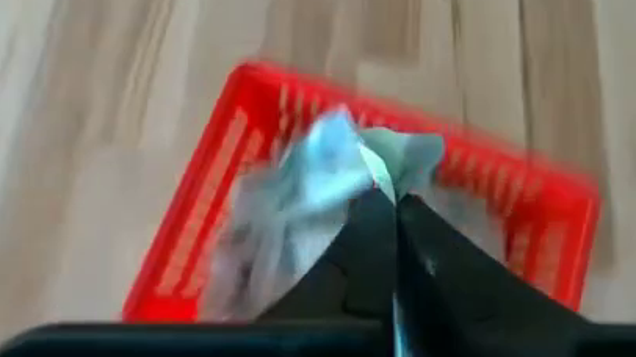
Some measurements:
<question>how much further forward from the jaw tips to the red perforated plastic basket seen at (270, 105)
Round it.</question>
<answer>approx. 12 centimetres</answer>
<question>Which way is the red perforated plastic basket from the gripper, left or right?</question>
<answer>left</answer>
